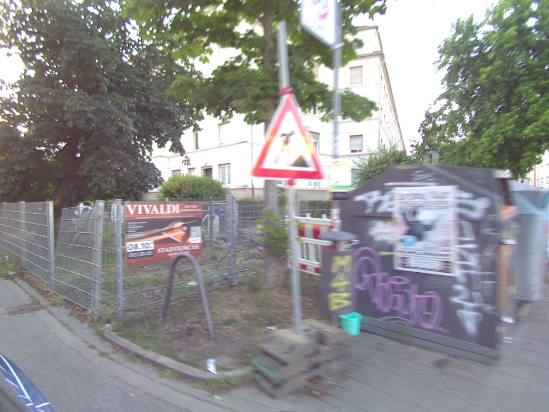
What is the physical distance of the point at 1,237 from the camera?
988cm

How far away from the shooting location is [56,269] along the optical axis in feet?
22.7

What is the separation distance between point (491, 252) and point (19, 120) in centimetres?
1133

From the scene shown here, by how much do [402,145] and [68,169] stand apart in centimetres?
7553

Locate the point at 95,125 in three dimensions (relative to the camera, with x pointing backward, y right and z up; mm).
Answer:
(-8260, -4238, 1864)

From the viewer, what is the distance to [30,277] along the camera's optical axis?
7173 mm

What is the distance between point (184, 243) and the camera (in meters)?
5.19

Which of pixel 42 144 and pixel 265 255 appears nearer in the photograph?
pixel 265 255

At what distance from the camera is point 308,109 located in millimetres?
2913

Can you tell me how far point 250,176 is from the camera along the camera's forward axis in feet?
78.7

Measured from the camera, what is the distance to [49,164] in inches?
402

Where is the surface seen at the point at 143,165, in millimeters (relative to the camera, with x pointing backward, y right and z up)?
(-9052, -3407, 1025)

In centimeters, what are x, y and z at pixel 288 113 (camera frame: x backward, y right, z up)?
(-289, 12, 76)

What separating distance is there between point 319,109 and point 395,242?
156 cm

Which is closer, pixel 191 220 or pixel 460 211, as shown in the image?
pixel 460 211

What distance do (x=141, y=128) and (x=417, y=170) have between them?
8.71m

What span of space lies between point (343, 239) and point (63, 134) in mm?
7940

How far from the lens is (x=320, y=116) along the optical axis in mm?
2924

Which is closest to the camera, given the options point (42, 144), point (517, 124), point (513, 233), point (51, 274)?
point (513, 233)

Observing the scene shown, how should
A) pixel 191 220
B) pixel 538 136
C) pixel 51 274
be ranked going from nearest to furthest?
pixel 191 220, pixel 51 274, pixel 538 136

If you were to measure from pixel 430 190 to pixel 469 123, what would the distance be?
55.3 ft

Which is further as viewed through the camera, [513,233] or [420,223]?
[420,223]

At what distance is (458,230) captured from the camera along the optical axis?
10.0 ft
